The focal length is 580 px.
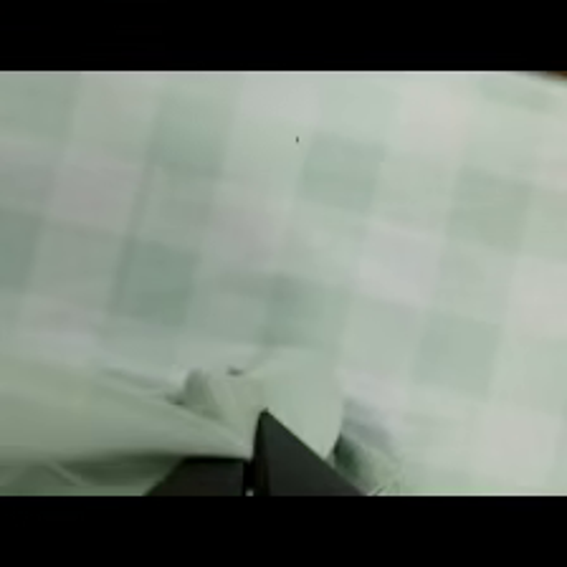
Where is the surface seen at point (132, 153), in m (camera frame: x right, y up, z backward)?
(-0.057, 0.082, -0.292)

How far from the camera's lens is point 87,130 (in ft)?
0.95

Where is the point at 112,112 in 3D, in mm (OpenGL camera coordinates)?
(-67, 103, -293)

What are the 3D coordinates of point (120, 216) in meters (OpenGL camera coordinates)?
(-0.063, 0.050, -0.289)

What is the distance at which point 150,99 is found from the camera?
295 mm

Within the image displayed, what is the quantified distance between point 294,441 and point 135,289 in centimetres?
14.7

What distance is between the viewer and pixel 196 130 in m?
0.29

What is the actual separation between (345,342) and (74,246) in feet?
0.47

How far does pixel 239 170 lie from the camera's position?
294 millimetres

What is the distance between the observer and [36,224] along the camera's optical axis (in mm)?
286

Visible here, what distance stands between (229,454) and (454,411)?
6.88 inches

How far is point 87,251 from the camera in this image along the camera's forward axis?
11.30 inches

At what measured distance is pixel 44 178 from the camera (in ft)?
0.94

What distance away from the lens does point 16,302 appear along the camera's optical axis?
28.4cm

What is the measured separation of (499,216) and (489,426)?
4.21 inches

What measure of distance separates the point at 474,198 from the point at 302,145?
0.09m

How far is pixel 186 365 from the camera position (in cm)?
28.7

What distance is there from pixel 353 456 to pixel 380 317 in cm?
7.1
